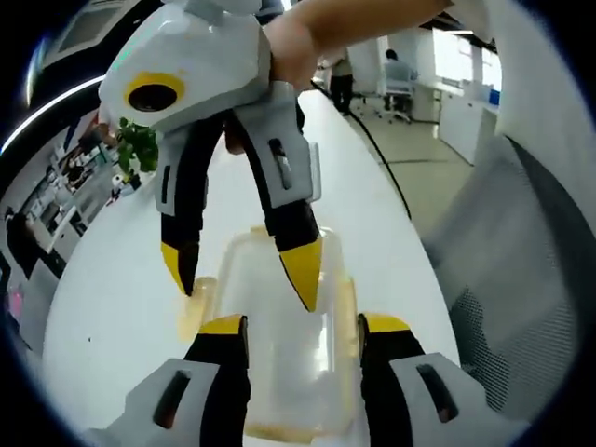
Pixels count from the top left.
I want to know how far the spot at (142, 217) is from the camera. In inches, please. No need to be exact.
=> 16 in
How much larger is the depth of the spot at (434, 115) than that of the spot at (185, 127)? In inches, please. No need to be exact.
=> 94 in
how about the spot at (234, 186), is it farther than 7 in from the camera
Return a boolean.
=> True
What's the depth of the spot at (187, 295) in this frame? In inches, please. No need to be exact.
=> 5 in
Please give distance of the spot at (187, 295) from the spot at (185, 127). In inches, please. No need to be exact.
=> 5 in
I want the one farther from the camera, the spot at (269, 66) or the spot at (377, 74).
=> The spot at (377, 74)
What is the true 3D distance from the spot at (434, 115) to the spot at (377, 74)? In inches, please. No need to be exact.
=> 51 in
